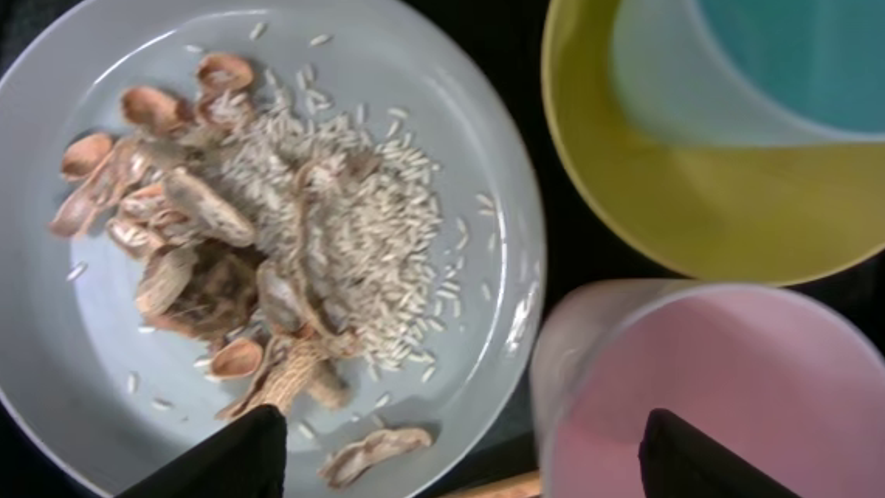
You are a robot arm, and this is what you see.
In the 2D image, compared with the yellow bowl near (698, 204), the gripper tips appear lower.
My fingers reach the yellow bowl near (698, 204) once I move 85 millimetres right, 11 millimetres up and 99 millimetres forward.
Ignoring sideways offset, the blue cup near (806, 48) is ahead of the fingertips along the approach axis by 100 millimetres.
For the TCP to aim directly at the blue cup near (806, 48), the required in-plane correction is 110 millimetres right and 63 millimetres up.
